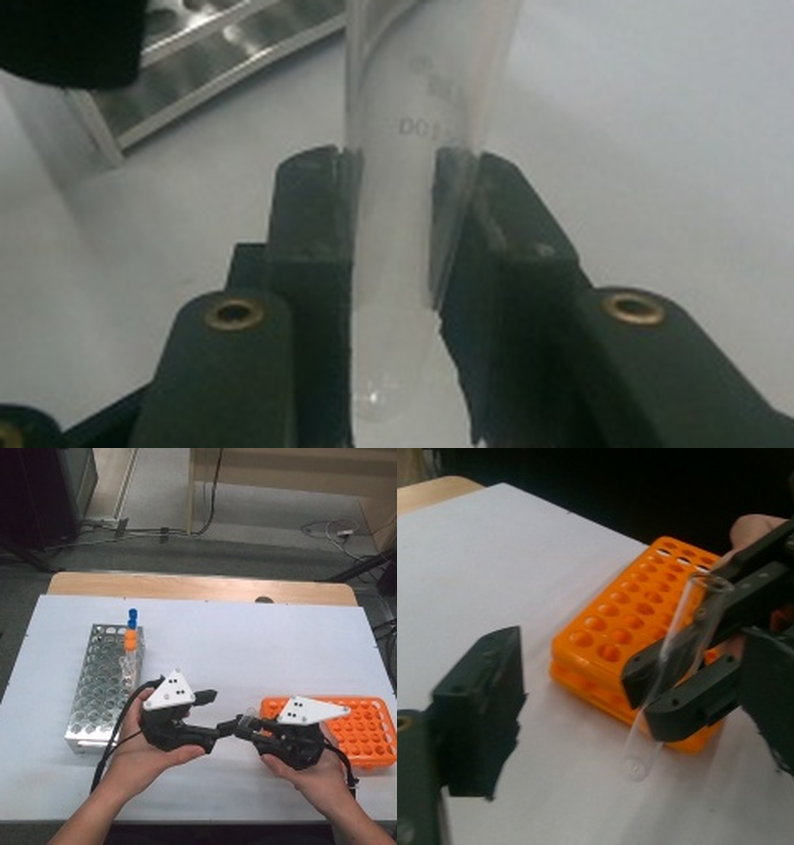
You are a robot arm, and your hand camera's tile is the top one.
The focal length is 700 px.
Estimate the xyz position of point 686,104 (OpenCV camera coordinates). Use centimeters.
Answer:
(10.9, -4.6, 27.3)

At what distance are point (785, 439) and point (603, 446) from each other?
18 mm

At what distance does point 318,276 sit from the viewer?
78mm

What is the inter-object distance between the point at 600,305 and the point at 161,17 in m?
0.241

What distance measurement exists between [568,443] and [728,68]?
24.8 cm

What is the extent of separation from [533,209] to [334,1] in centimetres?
23.9

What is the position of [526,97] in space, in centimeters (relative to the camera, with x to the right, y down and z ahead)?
(5.1, -5.1, 28.2)

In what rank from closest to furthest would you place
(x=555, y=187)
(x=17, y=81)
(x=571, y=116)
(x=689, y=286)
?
(x=689, y=286)
(x=555, y=187)
(x=571, y=116)
(x=17, y=81)

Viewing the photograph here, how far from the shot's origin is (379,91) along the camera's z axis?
7.2 centimetres

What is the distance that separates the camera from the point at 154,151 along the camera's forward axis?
0.279 metres

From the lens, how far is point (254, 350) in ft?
0.218

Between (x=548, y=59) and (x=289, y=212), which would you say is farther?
(x=548, y=59)

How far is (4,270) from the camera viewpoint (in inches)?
9.66

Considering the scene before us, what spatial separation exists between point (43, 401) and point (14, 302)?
45mm

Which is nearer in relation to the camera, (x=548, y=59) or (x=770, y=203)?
(x=770, y=203)

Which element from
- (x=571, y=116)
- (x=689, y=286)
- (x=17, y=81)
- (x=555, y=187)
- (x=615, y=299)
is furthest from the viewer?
(x=17, y=81)

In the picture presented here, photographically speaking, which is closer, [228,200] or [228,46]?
[228,200]

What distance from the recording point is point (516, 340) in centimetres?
8.1

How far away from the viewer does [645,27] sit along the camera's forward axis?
1.002 ft

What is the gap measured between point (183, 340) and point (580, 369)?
40mm

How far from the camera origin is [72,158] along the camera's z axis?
0.280m

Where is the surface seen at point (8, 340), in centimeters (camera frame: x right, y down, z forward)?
(-13.2, 4.0, 22.6)

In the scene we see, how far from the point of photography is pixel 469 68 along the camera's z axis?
69 mm
